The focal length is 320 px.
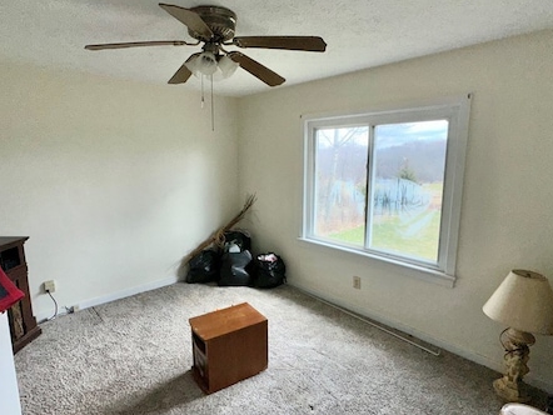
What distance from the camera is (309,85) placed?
3.13 m

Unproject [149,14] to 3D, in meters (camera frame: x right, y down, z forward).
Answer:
(-0.65, -0.98, 1.57)

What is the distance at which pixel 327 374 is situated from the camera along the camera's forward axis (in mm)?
2181

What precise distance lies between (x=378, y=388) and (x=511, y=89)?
204cm

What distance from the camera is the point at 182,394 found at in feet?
6.42

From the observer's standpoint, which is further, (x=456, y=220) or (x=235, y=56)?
(x=456, y=220)

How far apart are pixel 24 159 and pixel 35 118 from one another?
0.36 metres

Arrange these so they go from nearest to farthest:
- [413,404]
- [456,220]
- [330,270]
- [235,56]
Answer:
1. [235,56]
2. [413,404]
3. [456,220]
4. [330,270]

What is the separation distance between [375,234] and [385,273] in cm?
35

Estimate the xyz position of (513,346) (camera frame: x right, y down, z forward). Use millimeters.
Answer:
(1396, 827, 1965)

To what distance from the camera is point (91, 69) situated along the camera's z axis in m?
2.60

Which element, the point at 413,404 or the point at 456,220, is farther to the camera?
the point at 456,220

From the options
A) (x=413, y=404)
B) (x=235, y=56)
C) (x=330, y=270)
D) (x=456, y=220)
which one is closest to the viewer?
(x=235, y=56)

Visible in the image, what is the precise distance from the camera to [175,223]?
3.58 metres

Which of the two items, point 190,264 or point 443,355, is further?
point 190,264

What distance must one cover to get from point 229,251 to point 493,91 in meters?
2.75

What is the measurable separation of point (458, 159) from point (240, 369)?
6.74 feet

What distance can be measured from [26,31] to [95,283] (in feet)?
7.26

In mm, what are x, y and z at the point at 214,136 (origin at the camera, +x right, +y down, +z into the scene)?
(-762, -852, 3780)

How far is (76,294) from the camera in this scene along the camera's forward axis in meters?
2.93

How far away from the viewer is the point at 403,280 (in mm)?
2675

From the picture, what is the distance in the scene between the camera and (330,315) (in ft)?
9.79

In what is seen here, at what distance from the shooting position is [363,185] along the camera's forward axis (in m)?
2.98
